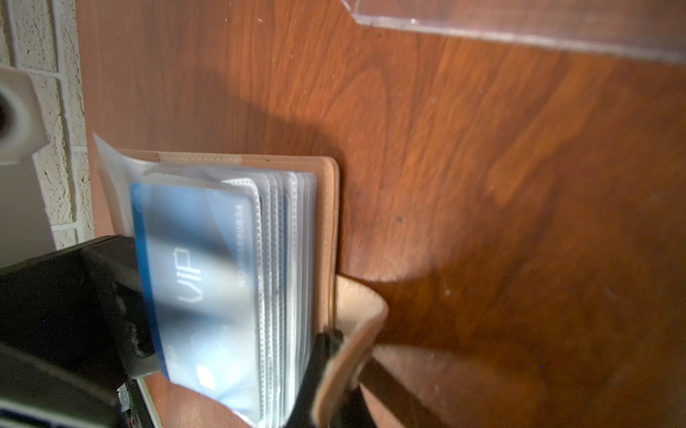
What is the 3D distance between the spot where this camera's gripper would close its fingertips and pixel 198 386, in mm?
64

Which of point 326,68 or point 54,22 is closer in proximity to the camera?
point 326,68

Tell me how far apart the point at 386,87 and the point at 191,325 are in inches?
4.29

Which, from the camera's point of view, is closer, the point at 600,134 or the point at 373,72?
the point at 600,134

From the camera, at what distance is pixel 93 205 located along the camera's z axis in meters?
0.42

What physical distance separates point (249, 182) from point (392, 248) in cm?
5.0

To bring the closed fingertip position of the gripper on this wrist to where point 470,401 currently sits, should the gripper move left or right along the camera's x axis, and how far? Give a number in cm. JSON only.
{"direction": "right", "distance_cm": 3.8}

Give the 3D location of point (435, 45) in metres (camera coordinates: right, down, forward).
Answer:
(0.026, -0.039, 0.060)

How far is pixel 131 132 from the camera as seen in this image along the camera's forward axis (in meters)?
0.23

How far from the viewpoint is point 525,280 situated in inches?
2.18

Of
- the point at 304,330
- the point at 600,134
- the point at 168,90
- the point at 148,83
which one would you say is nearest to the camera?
the point at 600,134

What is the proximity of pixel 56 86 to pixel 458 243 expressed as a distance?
620 mm

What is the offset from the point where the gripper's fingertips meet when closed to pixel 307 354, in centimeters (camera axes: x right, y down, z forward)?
(-1.0, 0.3, 0.1)

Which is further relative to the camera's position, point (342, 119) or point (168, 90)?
point (168, 90)

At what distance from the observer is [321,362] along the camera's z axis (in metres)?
0.08

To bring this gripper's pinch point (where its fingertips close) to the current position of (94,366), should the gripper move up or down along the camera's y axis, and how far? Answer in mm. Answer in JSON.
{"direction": "down", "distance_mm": 30}

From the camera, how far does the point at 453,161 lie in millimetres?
61

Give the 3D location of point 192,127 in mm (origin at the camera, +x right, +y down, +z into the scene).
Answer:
(-86, -48, 150)

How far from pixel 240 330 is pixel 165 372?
0.184 ft

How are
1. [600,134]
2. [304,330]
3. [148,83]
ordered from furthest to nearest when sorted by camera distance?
[148,83] → [304,330] → [600,134]

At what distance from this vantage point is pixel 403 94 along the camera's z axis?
6.7 cm

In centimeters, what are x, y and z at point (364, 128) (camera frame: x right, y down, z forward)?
(1.1, -2.4, 7.5)

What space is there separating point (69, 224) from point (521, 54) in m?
0.69

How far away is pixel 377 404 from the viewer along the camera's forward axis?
0.207 ft

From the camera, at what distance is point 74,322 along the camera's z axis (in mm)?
127

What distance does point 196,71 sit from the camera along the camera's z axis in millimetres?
138
